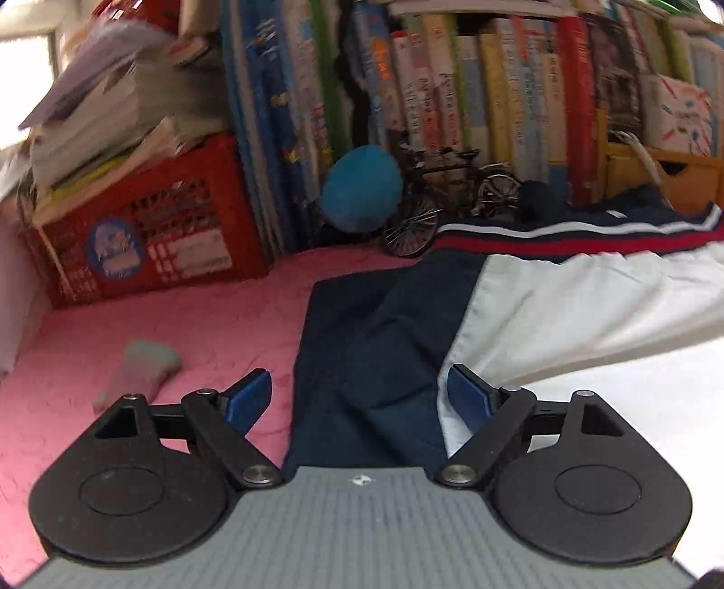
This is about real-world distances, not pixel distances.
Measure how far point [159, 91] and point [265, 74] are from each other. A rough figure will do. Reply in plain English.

roughly 9 centimeters

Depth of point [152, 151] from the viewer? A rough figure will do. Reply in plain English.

Approximately 18 centimeters.

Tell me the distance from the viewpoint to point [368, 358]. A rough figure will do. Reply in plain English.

15 centimeters or so.

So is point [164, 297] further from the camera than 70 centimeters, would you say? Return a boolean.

false

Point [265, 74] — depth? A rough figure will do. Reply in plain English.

Roughly 24 centimeters.

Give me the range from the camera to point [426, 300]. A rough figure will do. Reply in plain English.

That's 18 centimeters.

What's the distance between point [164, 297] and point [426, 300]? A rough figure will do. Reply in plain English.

Straight line: 27 centimeters.

